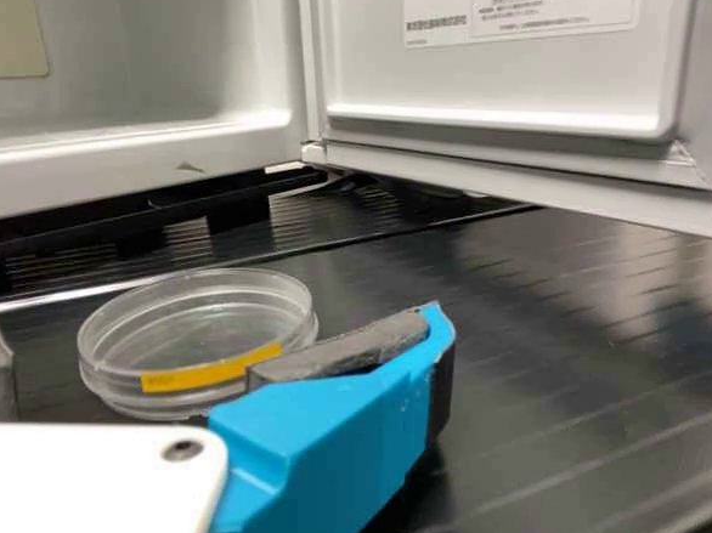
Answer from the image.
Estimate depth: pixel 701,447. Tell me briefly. The camera is separated from pixel 701,447 by 16.4 centimetres.
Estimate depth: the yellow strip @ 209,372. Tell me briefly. The camera is separated from the yellow strip @ 209,372 by 18.6 centimetres.
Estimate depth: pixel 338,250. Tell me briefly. The camera is separated from pixel 338,250 by 35.2 centimetres.
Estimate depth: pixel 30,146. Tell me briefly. The camera is separated from pixel 30,146 by 34.0 centimetres.
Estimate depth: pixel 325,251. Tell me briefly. The camera is separated from pixel 325,251 by 35.1 centimetres.
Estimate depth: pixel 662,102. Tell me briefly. The camera is separated from pixel 662,102 by 22.0 centimetres.
